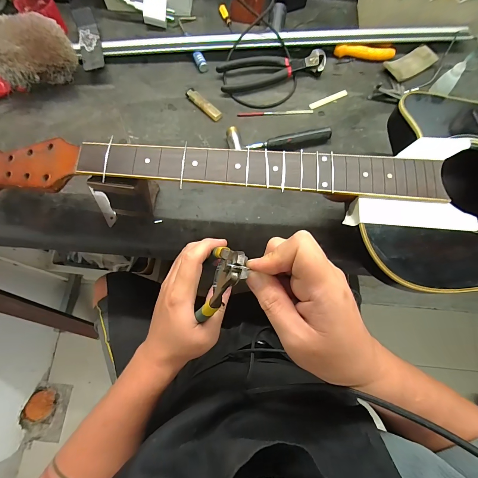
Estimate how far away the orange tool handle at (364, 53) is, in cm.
51.1
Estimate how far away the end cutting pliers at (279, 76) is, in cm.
48.8
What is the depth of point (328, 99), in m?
0.48
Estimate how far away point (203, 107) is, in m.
0.47
